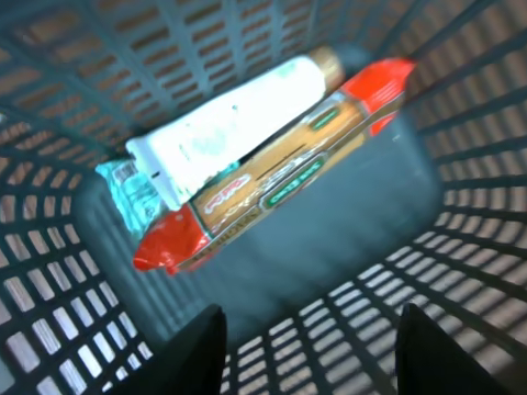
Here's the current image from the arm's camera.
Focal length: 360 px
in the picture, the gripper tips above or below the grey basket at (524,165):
Below
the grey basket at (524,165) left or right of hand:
Right
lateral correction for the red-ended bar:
29 millimeters to the left
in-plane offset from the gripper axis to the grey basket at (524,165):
172 millimeters to the right / 26 millimeters down
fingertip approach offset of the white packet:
251 millimeters
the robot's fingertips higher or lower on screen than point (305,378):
Higher
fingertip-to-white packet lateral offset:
71 millimeters to the left
